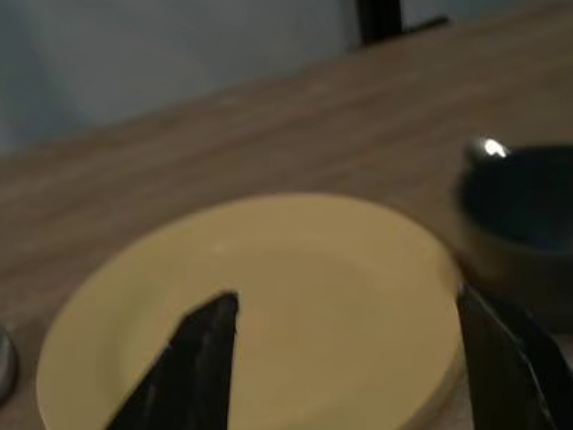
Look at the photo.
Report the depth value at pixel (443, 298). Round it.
28 centimetres.
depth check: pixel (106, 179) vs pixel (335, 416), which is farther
Pixel (106, 179).
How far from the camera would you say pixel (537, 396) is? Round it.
7 centimetres.
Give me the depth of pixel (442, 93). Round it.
54 centimetres.
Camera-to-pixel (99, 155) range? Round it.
56 centimetres.
